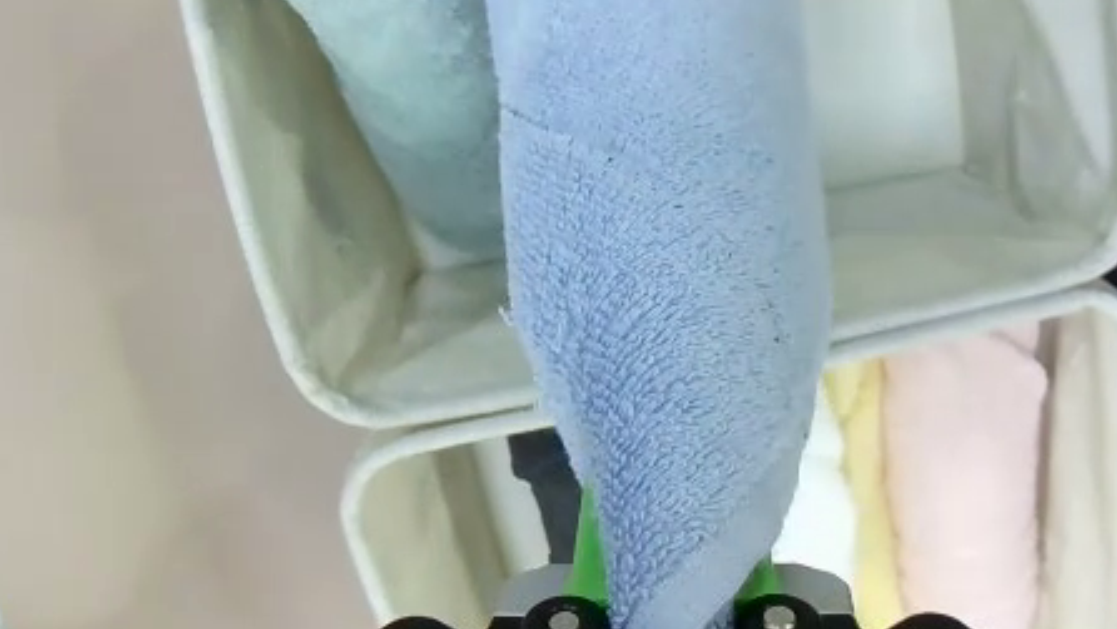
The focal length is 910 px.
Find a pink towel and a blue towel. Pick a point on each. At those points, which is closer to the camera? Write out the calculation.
Pink towel: pixel (962, 404), depth ≈ 35.0 cm
Blue towel: pixel (662, 179), depth ≈ 12.7 cm
Depths: 12.7 < 35.0
Closer: blue towel
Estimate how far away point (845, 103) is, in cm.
38.6
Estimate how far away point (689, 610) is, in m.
0.11
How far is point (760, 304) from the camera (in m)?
0.13
